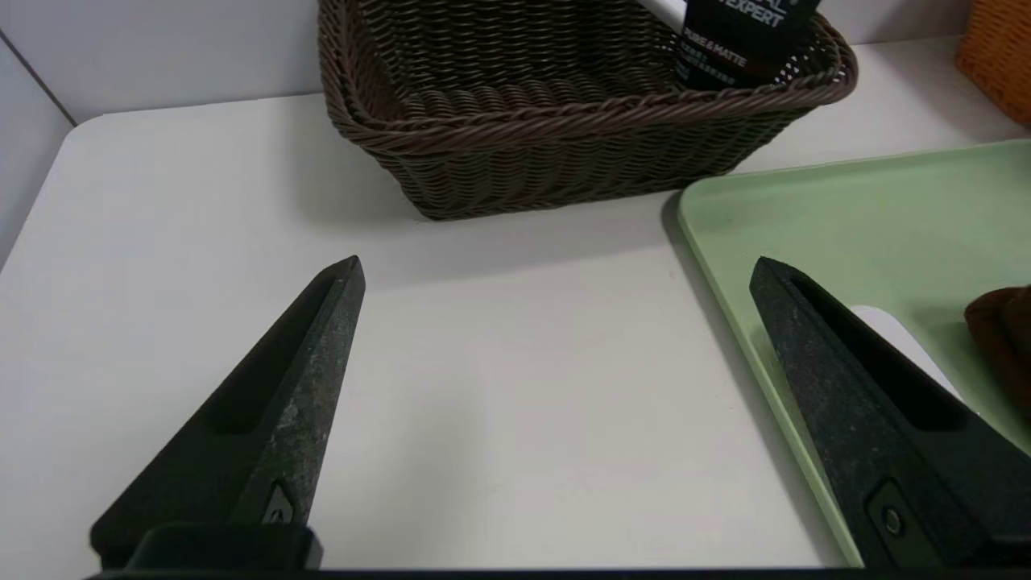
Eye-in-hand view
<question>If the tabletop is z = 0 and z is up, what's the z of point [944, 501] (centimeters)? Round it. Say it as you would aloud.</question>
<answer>Nineteen centimetres</answer>
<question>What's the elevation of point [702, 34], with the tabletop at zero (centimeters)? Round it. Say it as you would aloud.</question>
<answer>Ten centimetres</answer>
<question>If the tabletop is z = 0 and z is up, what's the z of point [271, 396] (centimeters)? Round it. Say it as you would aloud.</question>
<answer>Eighteen centimetres</answer>
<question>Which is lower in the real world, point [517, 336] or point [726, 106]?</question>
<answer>Point [517, 336]</answer>
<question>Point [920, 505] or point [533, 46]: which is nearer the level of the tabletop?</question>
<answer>Point [533, 46]</answer>
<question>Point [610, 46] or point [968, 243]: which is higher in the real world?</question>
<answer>Point [610, 46]</answer>
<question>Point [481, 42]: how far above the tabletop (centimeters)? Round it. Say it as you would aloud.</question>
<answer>Four centimetres</answer>
